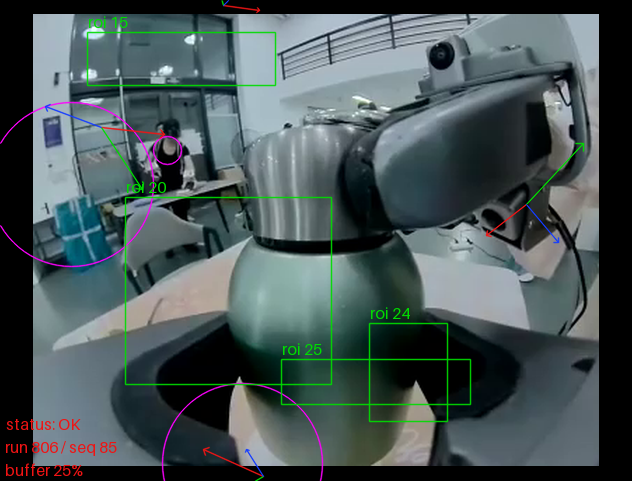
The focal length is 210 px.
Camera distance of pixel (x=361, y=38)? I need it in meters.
3.26
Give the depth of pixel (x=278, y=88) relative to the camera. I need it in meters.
4.90
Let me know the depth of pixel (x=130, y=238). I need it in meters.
0.94
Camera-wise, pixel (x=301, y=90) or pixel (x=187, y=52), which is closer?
pixel (x=187, y=52)
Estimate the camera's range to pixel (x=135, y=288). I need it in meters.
0.84
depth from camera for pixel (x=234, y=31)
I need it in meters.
3.54
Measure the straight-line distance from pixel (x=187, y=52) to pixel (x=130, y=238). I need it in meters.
4.87
